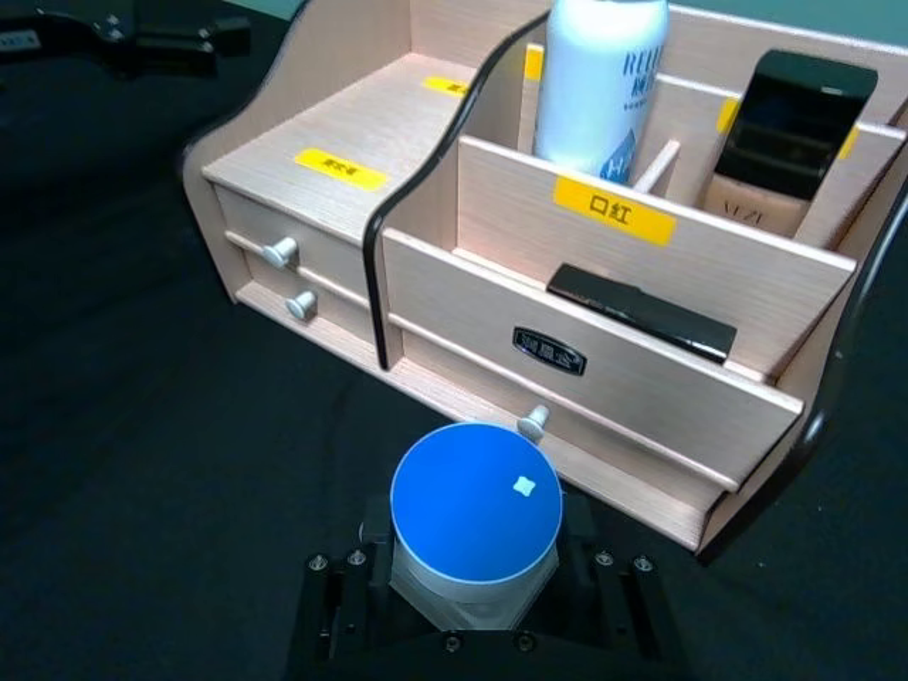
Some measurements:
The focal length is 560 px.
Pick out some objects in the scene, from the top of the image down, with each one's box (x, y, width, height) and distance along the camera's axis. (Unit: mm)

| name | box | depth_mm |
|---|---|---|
| wooden desktop organizer | [184, 0, 724, 559] | 249 |
| foundation bottle | [702, 50, 175, 187] | 192 |

